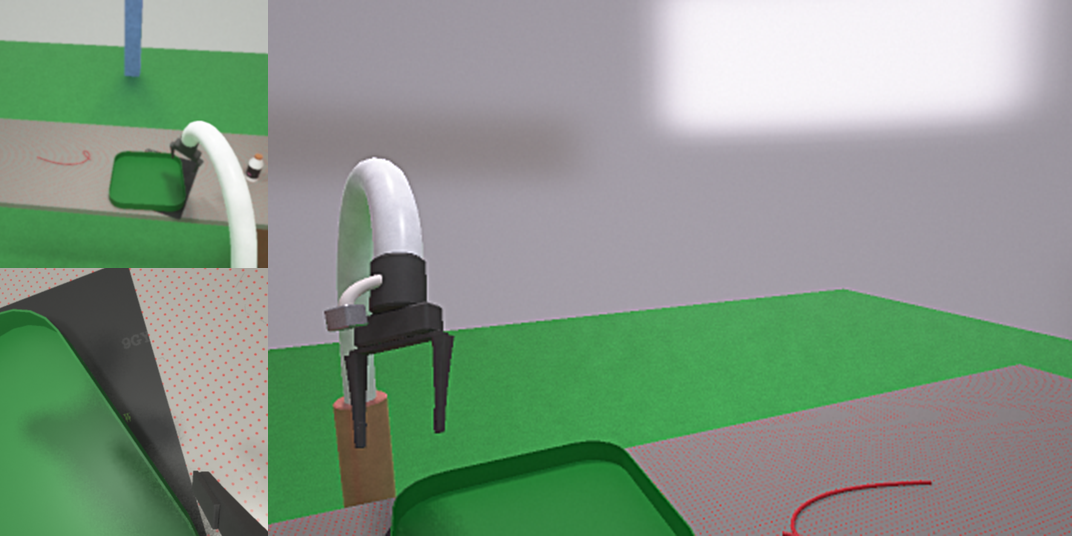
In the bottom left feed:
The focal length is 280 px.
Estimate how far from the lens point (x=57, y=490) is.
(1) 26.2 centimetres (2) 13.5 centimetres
1
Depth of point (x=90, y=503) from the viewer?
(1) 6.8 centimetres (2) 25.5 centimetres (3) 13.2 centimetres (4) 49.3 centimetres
2
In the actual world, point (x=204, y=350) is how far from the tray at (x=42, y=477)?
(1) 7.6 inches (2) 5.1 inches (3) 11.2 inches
1
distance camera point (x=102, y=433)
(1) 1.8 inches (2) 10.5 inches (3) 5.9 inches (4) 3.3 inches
2
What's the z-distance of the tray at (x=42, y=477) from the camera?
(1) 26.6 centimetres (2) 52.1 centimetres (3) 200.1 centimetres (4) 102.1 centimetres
1
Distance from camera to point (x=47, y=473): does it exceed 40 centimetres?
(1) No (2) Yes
1
